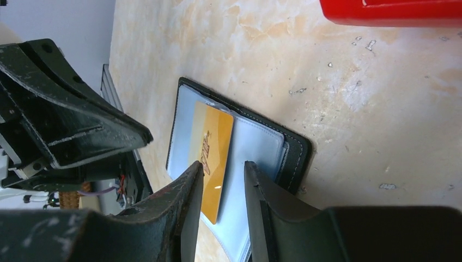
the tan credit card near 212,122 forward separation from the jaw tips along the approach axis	4 centimeters
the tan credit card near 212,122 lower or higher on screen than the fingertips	higher
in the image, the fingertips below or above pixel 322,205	above
